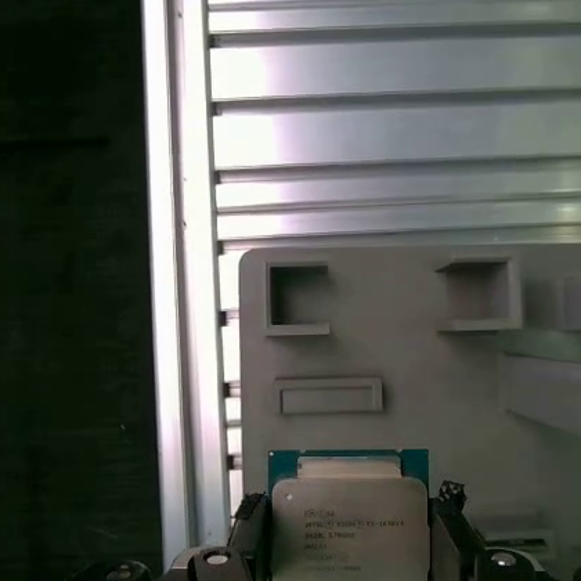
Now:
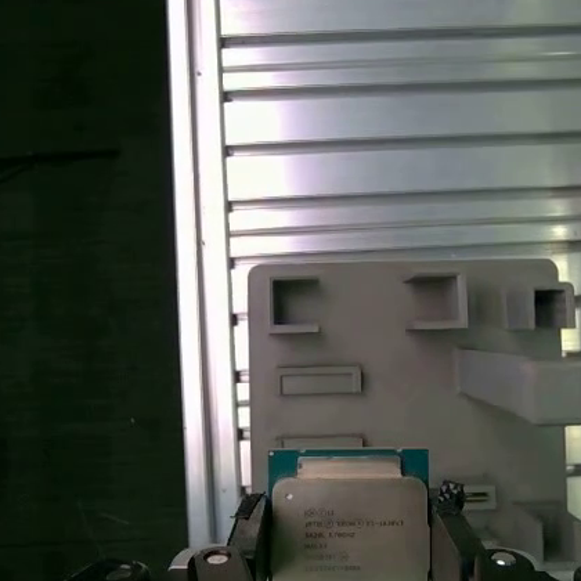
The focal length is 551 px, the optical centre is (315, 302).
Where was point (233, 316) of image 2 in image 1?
[221, 313]
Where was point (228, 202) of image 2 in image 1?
[215, 172]
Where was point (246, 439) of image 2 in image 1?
[237, 467]
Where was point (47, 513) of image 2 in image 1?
[31, 526]
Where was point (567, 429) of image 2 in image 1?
out of view
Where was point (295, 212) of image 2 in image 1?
[298, 184]
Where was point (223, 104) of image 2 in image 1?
[209, 50]
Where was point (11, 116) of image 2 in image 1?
out of view
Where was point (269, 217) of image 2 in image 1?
[265, 191]
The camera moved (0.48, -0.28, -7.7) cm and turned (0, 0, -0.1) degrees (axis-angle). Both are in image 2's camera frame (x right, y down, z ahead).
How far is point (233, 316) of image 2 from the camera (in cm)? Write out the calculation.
In image 1: (221, 313)
Lens distortion: small
Without the rotation = (221, 313) rotated by (0, 0, 0.1) degrees = (221, 313)
Disparity in x = 221 - 233 = -12 px
Pixels from centre = 221 - 315 = -94 px
Depth = (focal length * move right - pixels from centre * move ahead) / disparity = (551 * 0.48 - (-94) * (-7.7)) / (-12) = (264.48 - 723.8) / (-12) = -459.32 / (-12) = 38.3 cm
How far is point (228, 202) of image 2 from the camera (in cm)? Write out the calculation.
In image 1: (215, 172)
Lens distortion: small
Without the rotation = (215, 172) rotated by (0, 0, 0.1) degrees = (215, 172)
Disparity in y = 172 - 202 = -30 px
Pixels from centre = 172 - 302 = -130 px
Depth = (focal length * move down - pixels from centre * move ahead) / disparity = (551 * (-0.28) - (-130) * (-7.7)) / (-30) = (-154.28 - 1001) / (-30) = -1155.28 / (-30) = 38.5 cm
